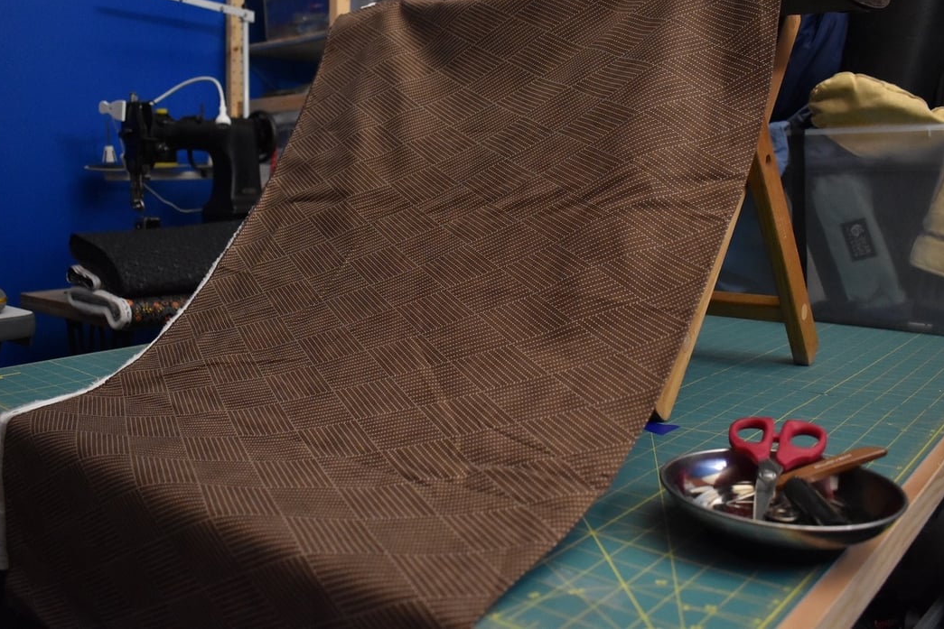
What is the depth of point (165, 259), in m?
1.27
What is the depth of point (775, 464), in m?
0.54
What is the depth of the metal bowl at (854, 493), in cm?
49.1
